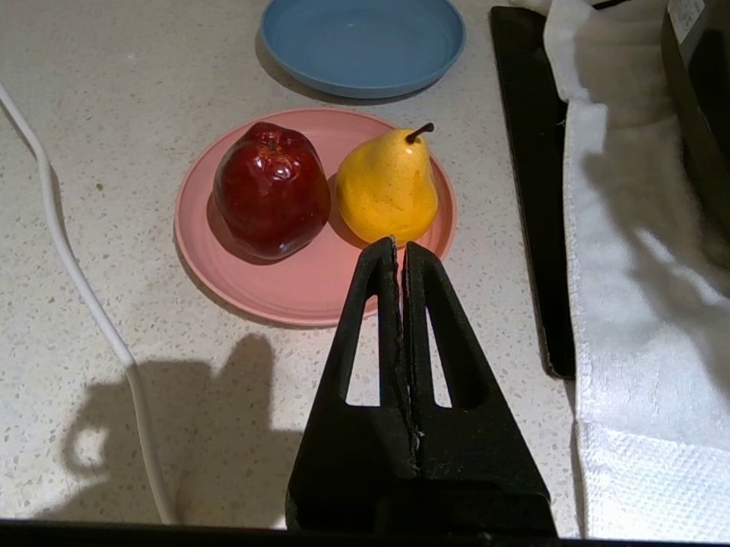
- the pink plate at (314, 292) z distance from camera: 0.334 metres.
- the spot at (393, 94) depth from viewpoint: 0.430 metres.
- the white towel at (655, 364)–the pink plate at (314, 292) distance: 0.219 metres.
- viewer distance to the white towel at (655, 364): 0.310 metres.
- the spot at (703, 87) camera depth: 0.352 metres.
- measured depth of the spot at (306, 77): 0.419 metres.
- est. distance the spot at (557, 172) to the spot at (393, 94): 0.151 metres.
